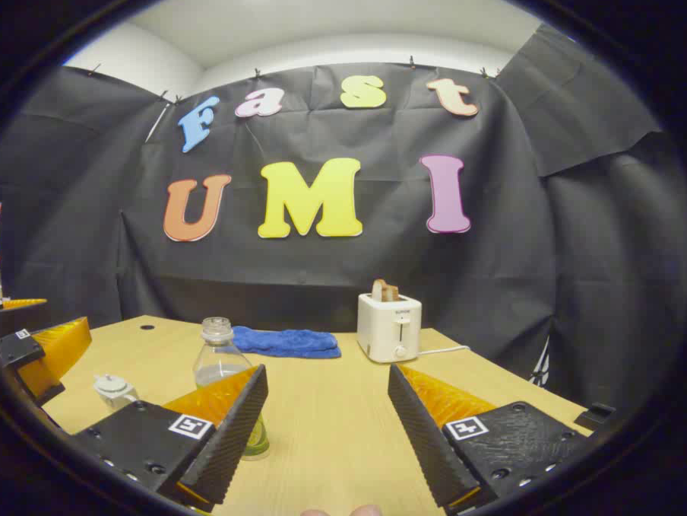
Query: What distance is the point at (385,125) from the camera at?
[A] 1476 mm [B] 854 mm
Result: [B]
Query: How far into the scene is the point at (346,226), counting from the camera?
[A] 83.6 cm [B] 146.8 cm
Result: [A]
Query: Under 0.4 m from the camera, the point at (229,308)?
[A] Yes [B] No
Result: [B]
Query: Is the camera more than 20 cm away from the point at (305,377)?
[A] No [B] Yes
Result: [B]
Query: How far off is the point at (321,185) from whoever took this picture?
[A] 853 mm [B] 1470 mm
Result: [A]
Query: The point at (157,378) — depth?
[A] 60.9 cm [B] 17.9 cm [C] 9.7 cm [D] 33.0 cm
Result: [D]
